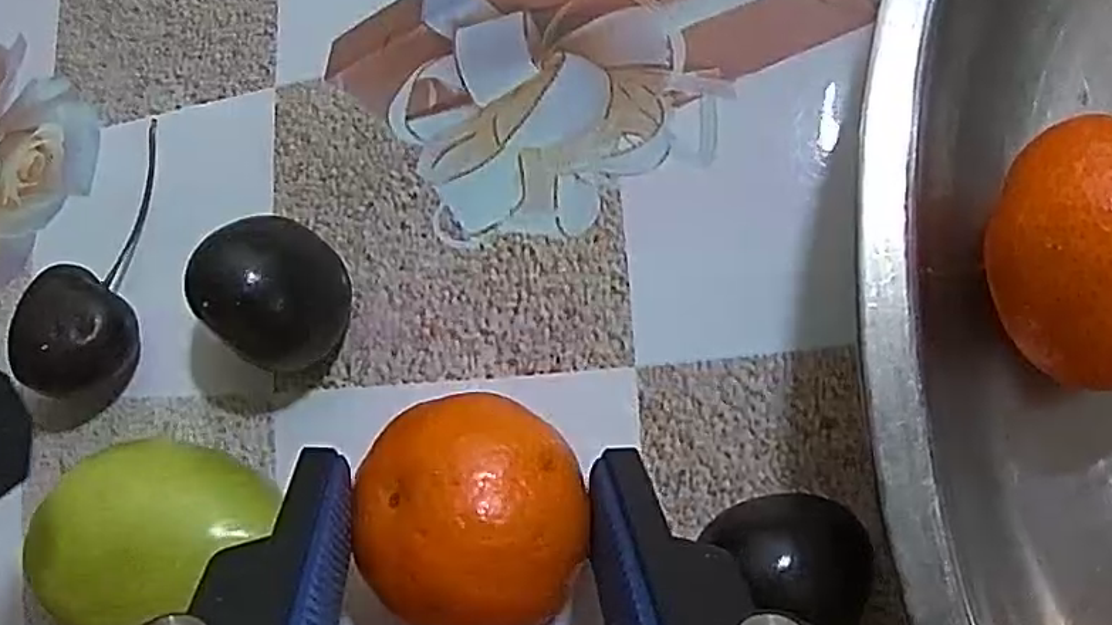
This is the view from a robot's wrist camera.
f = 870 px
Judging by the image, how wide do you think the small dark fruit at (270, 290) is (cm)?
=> 2.8 centimetres
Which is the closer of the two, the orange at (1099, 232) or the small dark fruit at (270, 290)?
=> the orange
